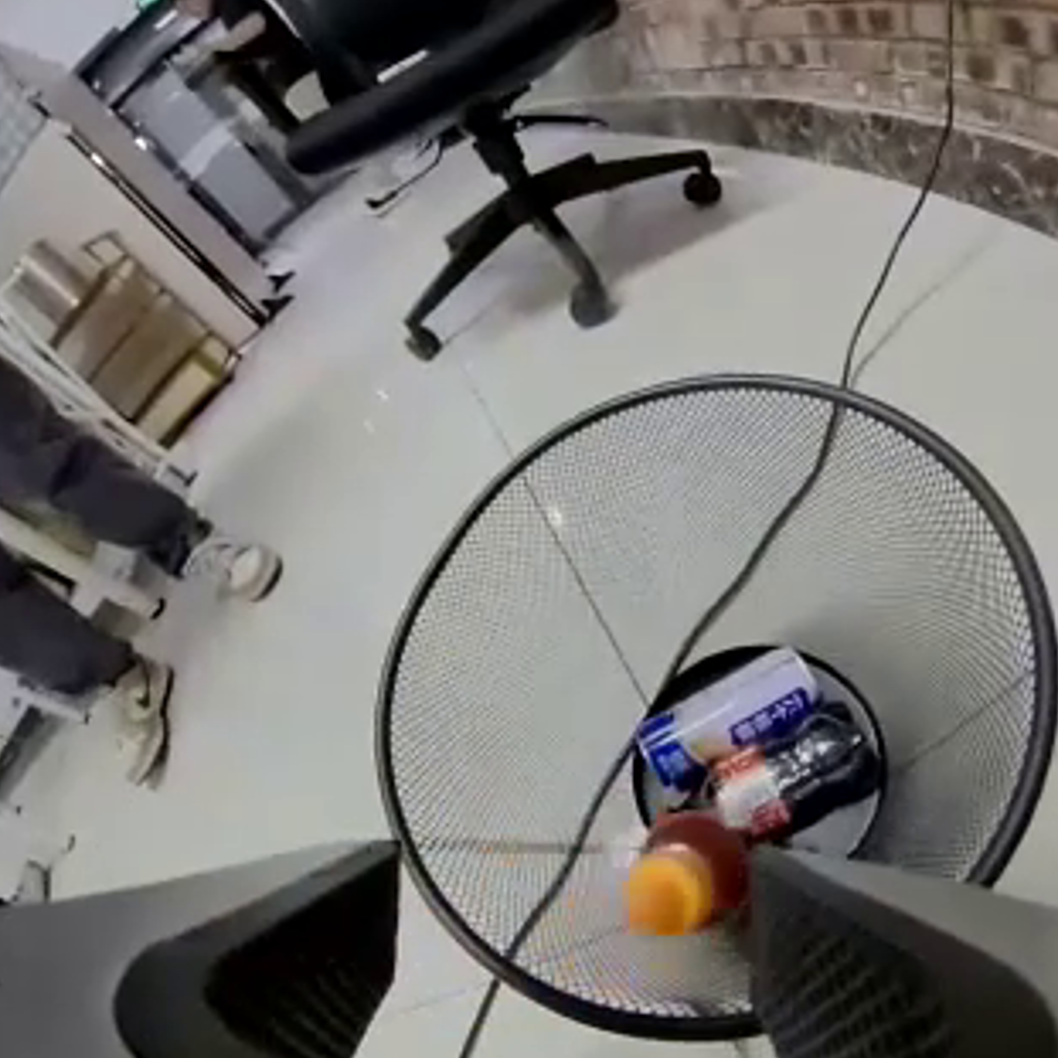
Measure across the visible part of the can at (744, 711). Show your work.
Actual size ~ 13.3 cm
Edges: (651, 765), (810, 673)
Apparent size = sqrt((810 - 651)**2 + (765 - 673)**2) = 184 px
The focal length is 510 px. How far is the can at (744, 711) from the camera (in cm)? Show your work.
Depth = focal length * actual size / apparent size = 510 * 13.3 / 184 = 36.9 cm
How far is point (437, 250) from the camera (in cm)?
134.7
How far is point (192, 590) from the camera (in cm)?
97.9
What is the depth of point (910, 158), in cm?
58.8
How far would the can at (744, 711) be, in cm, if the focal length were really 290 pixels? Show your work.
Depth = focal length * actual size / apparent size = 290 * 13.3 / 184 = 21.0 cm
